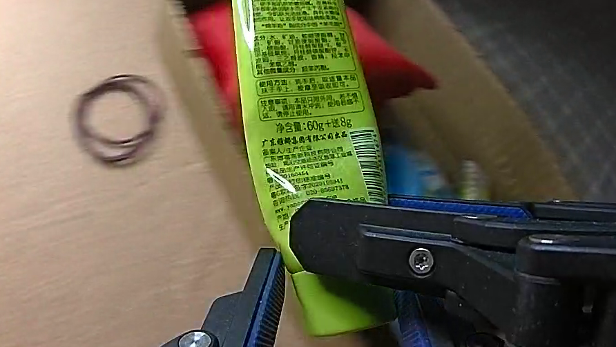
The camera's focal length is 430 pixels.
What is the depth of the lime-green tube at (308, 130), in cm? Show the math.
Physical size: about 3.8 cm
Edge pixels: (246, 141), (375, 119)
Size in the image = sqrt((375 - 246)^2 + (141 - 119)^2) = 131 px
Depth = focal length * physical size / size in the image = 430 * 3.8 / 131 = 12.5 cm
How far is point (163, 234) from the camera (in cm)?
19.8
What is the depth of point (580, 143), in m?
0.384
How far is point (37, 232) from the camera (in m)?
0.171
